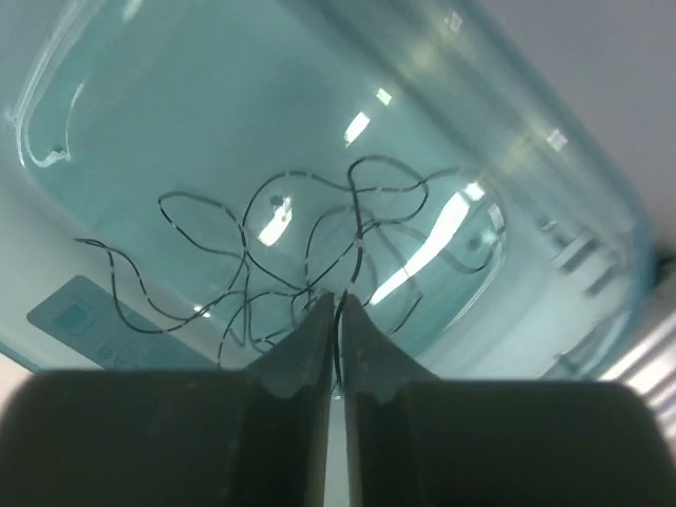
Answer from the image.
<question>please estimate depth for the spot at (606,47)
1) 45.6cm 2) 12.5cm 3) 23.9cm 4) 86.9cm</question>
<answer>3)</answer>
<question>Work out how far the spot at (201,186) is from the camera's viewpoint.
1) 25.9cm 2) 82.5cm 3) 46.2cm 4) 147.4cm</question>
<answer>1)</answer>
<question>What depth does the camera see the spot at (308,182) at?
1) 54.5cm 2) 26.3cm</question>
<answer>2)</answer>
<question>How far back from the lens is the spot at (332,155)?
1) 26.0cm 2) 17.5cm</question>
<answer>1)</answer>
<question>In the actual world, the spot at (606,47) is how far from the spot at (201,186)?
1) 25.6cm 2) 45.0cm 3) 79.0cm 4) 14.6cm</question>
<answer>1)</answer>
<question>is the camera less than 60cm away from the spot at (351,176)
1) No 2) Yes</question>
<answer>2)</answer>
